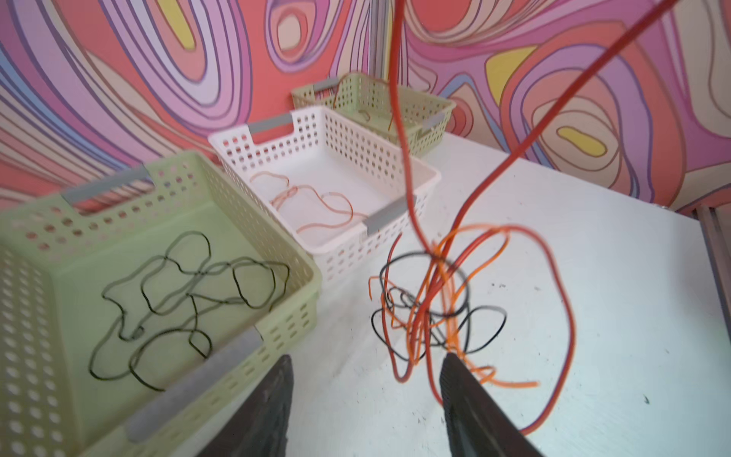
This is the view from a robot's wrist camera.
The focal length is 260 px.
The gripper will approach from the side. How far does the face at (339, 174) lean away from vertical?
approx. 88°
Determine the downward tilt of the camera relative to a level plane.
approx. 44°
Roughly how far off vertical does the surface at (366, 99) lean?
approx. 4°
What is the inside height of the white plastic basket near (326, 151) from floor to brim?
approx. 3.2 in
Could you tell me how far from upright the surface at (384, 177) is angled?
approx. 4°
